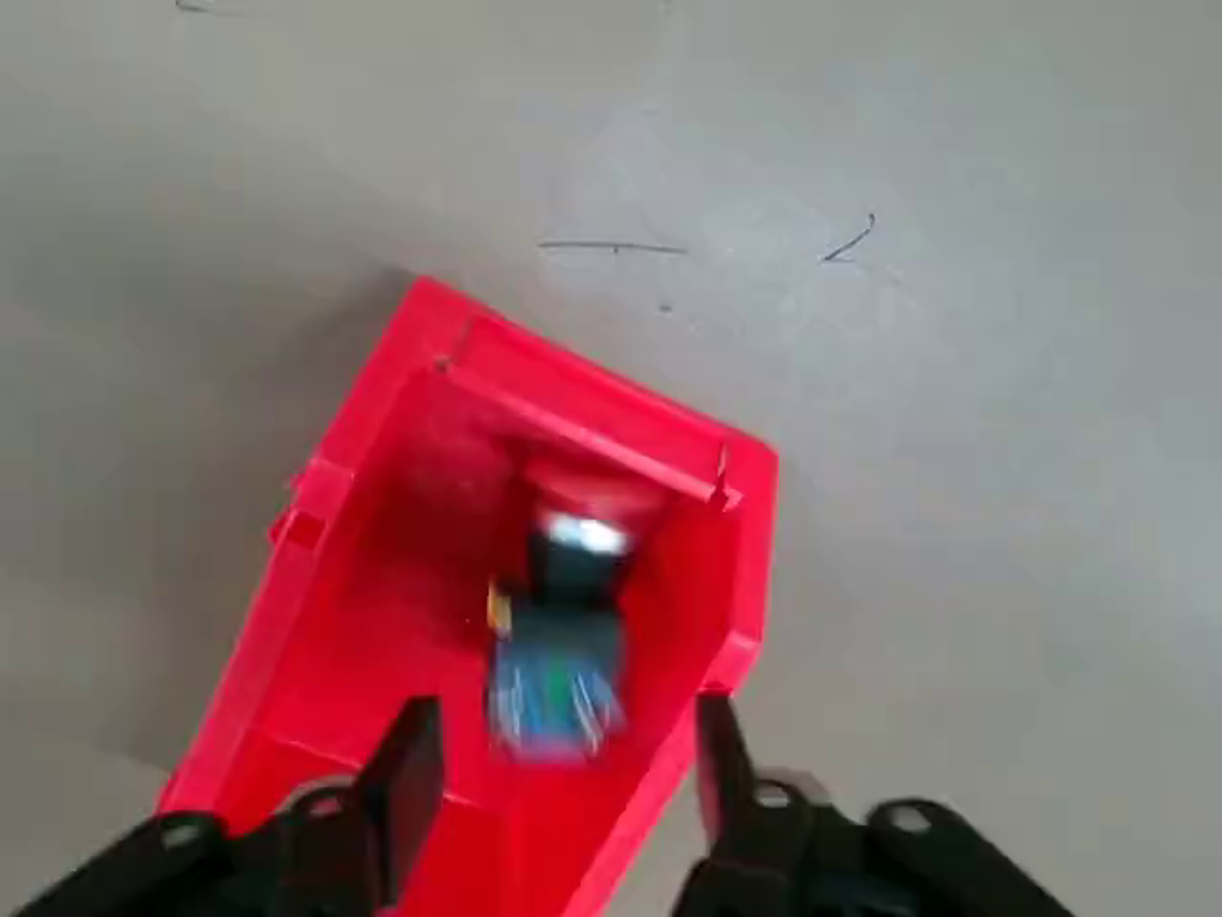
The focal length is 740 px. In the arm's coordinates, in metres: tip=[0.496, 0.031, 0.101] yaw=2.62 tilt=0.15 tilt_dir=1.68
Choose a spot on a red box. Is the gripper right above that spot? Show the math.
Red box: pixel (392, 535)
Spot straight below the gripper: (565, 587)
Gap right in the picture ≈ -0.054 m
Gap up in the picture ≈ 0.012 m
Picture right, in the arm's axes = (cos(yaw), sin(yaw)) = (cos(2.62), sin(2.62)) = (-0.867, 0.498)
Picture up, in the arm's axes = (-sin(yaw), cos(yaw)) = (-0.498, -0.867)
Move = gap right · picture right + gap up · picture up = -0.054 · (-0.867, 0.498) + 0.012 · (-0.498, -0.867) = (0.041, -0.037) m
Goal = tip + move = (0.496, 0.031) + (0.041, -0.037) = (0.537, -0.006) m
Distance to move = √(0.041² + (-0.037)²) = 0.055 m
Lined up (within 0.02 m)? 0.055 ≥ 0.02, so no
